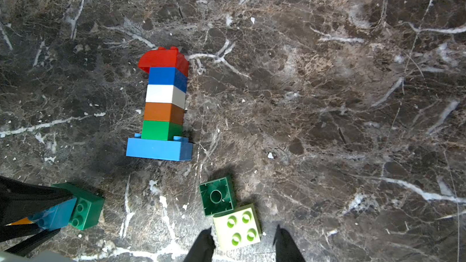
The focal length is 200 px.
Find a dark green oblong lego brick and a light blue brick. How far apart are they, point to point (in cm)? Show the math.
Dark green oblong lego brick: pixel (216, 190), depth: about 20.5 cm
Light blue brick: pixel (175, 150), depth: about 20.8 cm
Offset across the image: about 5.8 cm
Depth offset = 20.8 - 20.5 = 0.3 cm
Straight-line distance = sqrt(offset across the image^2 + depth offset^2) = sqrt(5.8^2 + 0.3^2) = 5.8 cm
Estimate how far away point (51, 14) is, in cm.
30.0
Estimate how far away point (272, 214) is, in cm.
21.3
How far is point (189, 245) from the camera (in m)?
0.224
